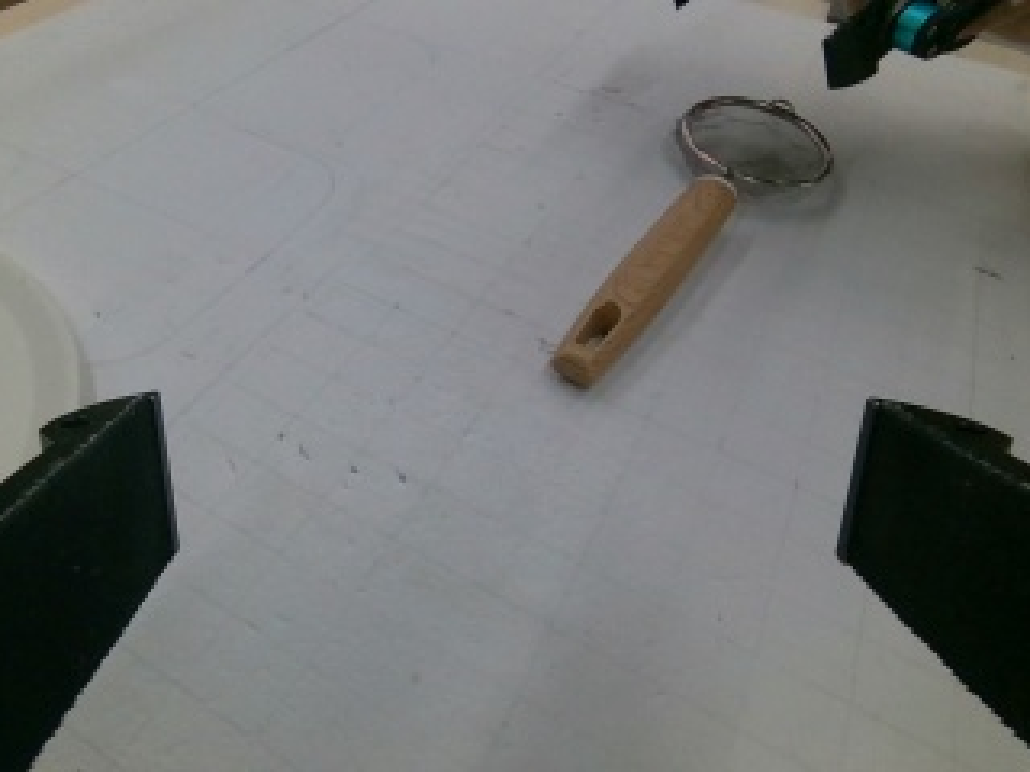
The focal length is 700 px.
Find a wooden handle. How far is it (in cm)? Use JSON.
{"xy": [635, 294], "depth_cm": 24.3}
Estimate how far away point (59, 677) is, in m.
0.072
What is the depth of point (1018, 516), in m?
0.054
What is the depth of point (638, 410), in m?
0.231
